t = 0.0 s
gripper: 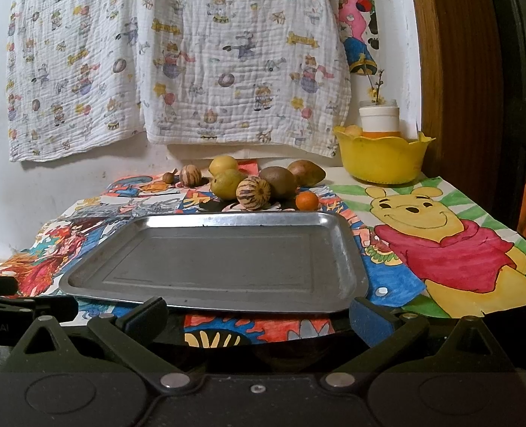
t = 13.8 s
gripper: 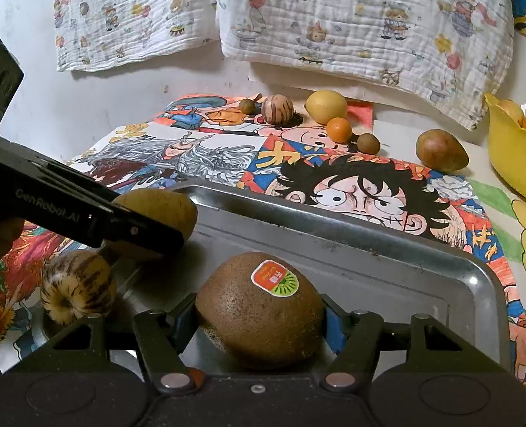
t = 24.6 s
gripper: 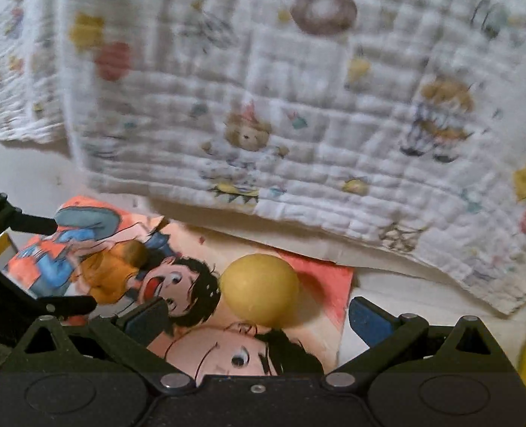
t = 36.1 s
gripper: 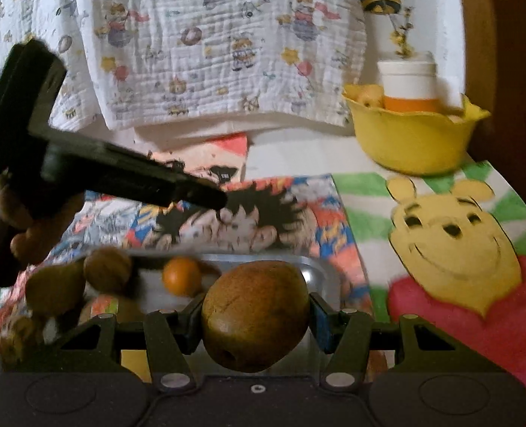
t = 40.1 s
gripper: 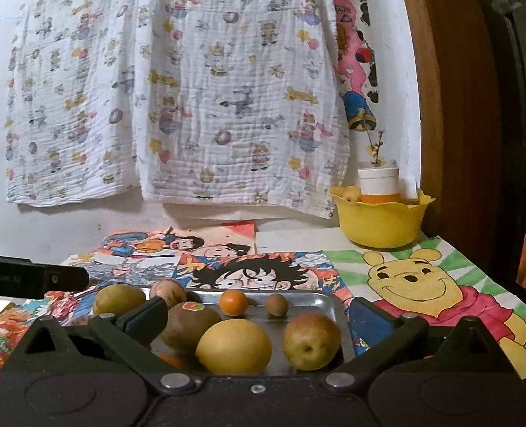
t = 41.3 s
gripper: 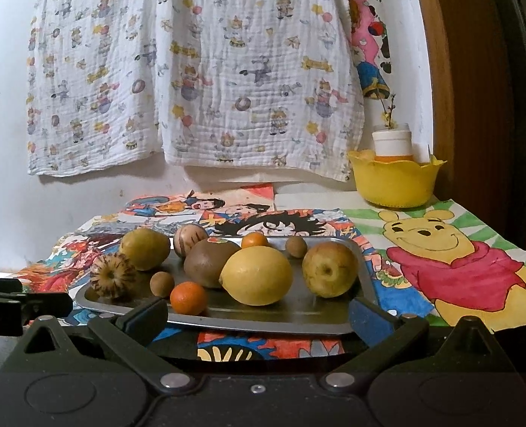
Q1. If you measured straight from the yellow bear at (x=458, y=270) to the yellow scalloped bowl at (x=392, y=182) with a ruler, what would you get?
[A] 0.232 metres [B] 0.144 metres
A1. [A] 0.232 metres

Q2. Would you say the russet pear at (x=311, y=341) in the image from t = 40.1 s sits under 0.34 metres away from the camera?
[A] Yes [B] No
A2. [A] Yes

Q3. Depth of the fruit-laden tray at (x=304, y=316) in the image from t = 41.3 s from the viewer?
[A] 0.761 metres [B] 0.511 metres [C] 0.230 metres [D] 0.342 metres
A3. [C] 0.230 metres

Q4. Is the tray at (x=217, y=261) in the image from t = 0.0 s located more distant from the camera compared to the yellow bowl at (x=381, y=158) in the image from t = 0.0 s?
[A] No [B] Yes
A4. [A] No

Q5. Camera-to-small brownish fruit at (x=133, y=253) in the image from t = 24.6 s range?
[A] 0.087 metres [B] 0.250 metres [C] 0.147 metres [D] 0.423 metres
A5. [B] 0.250 metres

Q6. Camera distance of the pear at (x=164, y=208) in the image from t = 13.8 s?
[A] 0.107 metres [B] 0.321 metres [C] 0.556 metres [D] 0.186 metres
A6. [D] 0.186 metres

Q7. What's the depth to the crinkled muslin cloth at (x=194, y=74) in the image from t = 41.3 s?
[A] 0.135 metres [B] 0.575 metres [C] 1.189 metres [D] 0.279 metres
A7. [B] 0.575 metres

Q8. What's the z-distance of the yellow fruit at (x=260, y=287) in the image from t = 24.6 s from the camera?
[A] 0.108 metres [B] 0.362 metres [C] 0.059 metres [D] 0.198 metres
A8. [D] 0.198 metres

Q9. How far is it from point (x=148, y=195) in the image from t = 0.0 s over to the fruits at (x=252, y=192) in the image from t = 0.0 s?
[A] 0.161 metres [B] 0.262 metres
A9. [B] 0.262 metres

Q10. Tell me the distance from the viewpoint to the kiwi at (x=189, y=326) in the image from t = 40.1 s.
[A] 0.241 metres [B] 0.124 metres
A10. [A] 0.241 metres

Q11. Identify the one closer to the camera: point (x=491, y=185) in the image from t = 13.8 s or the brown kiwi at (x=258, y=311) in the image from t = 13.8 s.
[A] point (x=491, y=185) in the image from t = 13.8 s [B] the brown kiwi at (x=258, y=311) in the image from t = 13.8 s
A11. [B] the brown kiwi at (x=258, y=311) in the image from t = 13.8 s

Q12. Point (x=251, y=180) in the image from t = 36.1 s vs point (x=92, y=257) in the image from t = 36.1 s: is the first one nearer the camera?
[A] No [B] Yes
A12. [A] No

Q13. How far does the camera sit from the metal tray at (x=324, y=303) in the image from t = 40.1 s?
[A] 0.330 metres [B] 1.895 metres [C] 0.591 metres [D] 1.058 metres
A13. [A] 0.330 metres

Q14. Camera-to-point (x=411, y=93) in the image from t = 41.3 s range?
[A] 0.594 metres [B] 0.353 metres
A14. [A] 0.594 metres

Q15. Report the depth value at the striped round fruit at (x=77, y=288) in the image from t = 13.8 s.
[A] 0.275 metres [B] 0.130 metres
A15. [B] 0.130 metres

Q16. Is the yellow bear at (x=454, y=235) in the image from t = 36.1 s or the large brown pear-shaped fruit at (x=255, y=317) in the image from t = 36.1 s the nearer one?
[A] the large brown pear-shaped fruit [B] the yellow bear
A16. [A] the large brown pear-shaped fruit

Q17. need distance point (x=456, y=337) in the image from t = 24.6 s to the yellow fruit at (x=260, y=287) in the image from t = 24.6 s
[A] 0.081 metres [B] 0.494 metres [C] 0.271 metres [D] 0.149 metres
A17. [D] 0.149 metres

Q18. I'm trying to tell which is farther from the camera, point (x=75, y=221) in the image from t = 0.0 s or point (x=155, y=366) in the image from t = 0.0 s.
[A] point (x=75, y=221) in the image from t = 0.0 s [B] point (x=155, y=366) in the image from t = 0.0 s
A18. [A] point (x=75, y=221) in the image from t = 0.0 s

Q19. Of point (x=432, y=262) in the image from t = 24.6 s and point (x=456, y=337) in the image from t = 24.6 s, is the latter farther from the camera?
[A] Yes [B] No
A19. [B] No

